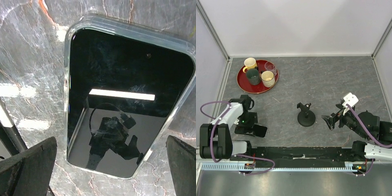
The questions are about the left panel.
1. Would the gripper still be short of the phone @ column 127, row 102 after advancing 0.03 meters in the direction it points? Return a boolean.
false
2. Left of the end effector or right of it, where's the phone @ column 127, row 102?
It's right for the phone @ column 127, row 102.
